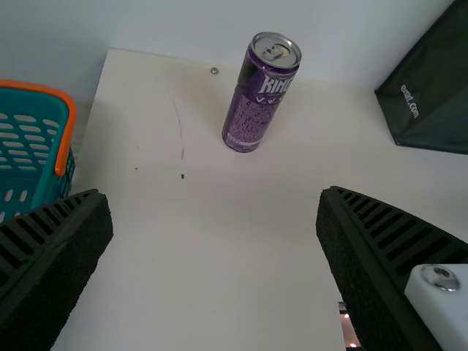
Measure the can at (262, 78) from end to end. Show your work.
Actual span ≈ 15.3 cm
Opposite edges: (228, 146), (284, 35)
Apparent span = √((284 - 228)² + (146 - 35)²) = 124 px
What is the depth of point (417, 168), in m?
0.467
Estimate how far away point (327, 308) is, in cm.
32.2
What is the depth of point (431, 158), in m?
0.489
